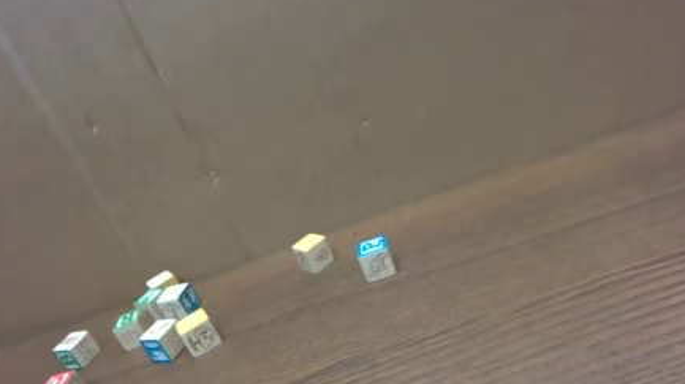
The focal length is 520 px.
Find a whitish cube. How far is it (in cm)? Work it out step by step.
Position in the image: (372, 248)
Endpoints: (370, 239), (380, 278)
Size in the image = √((380 − 370)² + (278 − 239)²) = 40 px
Actual size ≈ 3.8 cm
Depth = focal length × actual size / size in the image = 520 × 3.8 / 40 = 49.4 cm
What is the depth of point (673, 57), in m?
0.56
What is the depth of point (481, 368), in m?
0.35
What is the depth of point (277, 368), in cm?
42.9
